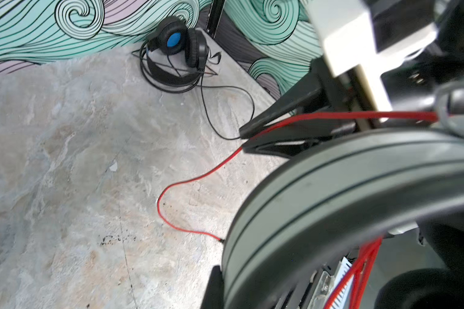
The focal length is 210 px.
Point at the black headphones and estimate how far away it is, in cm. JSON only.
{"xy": [172, 37], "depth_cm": 61.4}
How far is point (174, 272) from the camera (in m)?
0.383
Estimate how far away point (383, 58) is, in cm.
10.6
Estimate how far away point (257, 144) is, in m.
0.182
